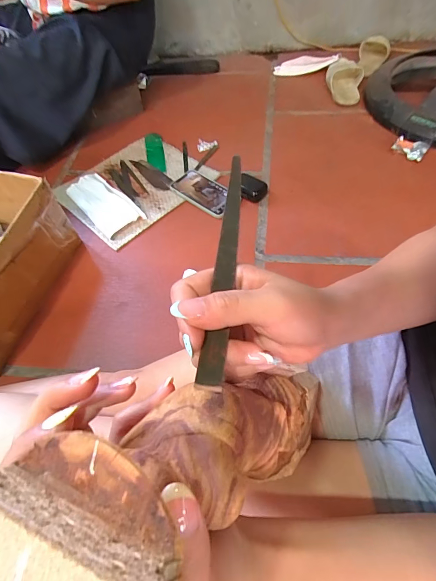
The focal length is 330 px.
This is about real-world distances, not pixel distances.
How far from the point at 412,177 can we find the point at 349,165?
13.7 centimetres

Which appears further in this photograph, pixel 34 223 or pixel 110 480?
pixel 34 223

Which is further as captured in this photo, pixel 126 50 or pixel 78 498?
pixel 126 50

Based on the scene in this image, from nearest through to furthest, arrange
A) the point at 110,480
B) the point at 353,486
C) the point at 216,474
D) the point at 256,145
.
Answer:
the point at 110,480, the point at 216,474, the point at 353,486, the point at 256,145

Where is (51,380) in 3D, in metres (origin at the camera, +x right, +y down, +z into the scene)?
(-0.232, 0.125, 0.458)

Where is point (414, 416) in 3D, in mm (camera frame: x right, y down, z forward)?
(188, 121, 310)

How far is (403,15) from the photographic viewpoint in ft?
3.48

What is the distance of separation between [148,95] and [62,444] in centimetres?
119.5

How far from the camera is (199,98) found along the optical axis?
1.00m

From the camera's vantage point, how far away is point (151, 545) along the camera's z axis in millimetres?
90

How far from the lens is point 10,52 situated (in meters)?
0.67

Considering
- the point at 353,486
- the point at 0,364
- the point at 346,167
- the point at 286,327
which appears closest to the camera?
the point at 286,327

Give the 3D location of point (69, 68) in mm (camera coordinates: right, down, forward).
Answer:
(-334, -501, 735)

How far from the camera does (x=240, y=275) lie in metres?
0.21

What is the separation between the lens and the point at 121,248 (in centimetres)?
67.0

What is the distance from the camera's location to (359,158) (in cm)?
78.0

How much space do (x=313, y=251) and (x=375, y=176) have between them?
282 mm

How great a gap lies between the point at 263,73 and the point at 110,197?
2.333ft

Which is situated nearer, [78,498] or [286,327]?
[78,498]

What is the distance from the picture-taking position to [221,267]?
216 mm

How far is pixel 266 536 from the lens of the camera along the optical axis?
0.617 ft

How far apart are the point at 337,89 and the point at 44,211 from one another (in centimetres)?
86.2

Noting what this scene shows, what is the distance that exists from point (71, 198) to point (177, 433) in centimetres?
73.6
